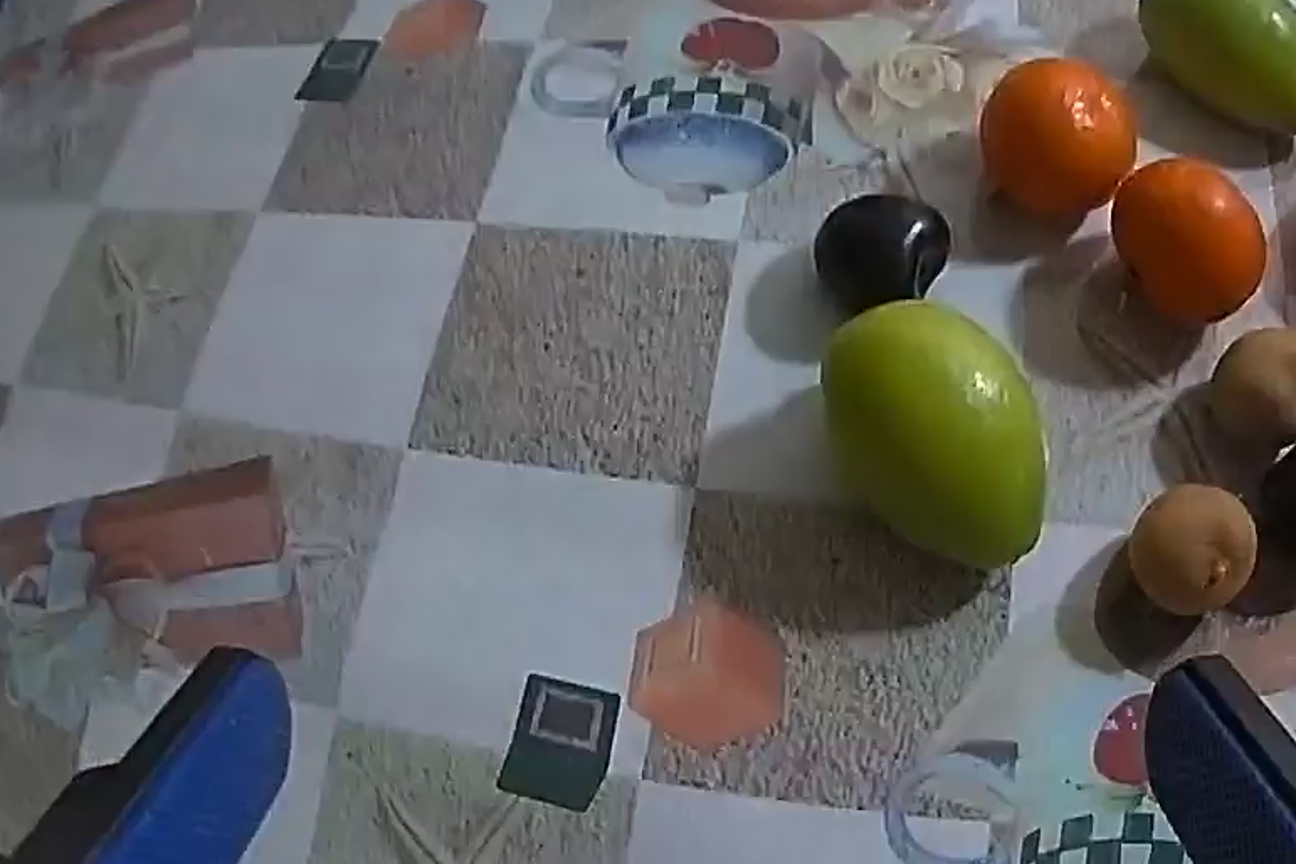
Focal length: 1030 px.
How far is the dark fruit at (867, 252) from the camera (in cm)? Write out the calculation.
True span ~ 3.0 cm
Edges: (814, 266), (951, 231)
Span in pixels = sqrt((951 - 814)**2 + (266 - 231)**2) = 141 px
Depth = focal length * true span / span in pixels = 1030 * 3.0 / 141 = 21.9 cm
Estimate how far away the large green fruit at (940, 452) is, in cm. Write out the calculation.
True span ~ 5.0 cm
Edges: (900, 302), (970, 563)
Span in pixels = sqrt((970 - 900)**2 + (563 - 302)**2) = 270 px
Depth = focal length * true span / span in pixels = 1030 * 5.0 / 270 = 19.1 cm
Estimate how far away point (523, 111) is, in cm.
26.5
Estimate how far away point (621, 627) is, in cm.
19.9
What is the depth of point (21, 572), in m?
0.218
